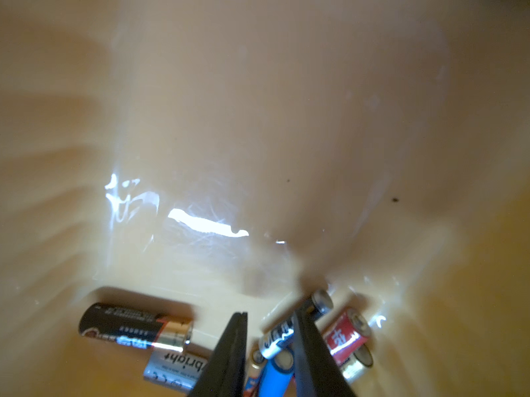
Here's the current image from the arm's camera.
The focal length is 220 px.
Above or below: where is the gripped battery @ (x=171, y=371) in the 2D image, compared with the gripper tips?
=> below
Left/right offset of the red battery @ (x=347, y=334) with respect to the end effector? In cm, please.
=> 3.6 right
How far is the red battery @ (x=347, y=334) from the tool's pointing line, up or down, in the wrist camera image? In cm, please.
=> 0.8 down
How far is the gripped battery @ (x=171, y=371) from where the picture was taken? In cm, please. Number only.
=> 11.4
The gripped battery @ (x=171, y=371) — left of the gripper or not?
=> yes
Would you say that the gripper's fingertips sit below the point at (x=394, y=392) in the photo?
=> no
